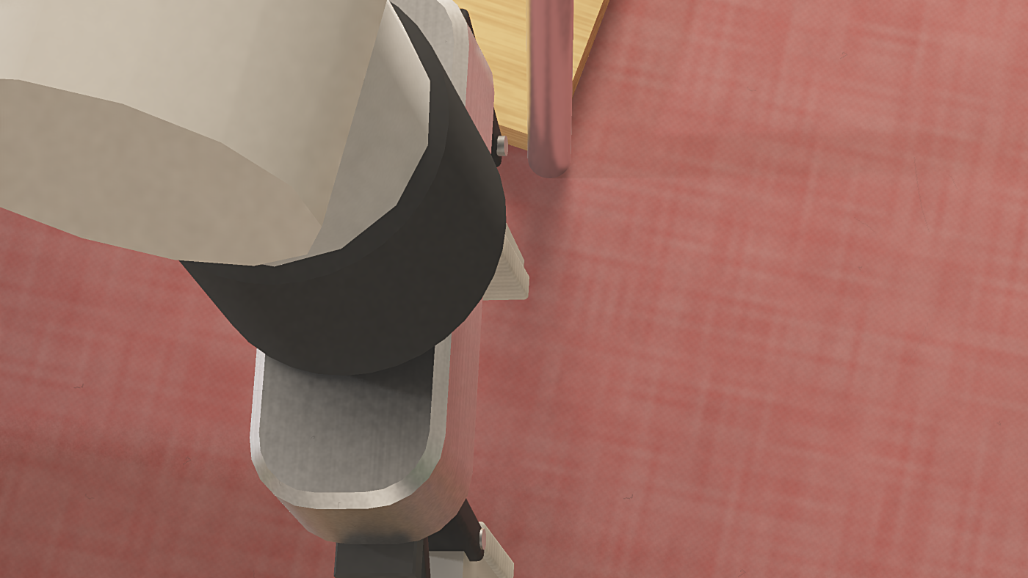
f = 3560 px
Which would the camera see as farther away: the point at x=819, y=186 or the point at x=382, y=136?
the point at x=819, y=186
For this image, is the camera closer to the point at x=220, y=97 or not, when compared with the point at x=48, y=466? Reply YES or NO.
YES
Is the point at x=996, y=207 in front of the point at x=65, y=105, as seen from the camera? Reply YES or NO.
NO
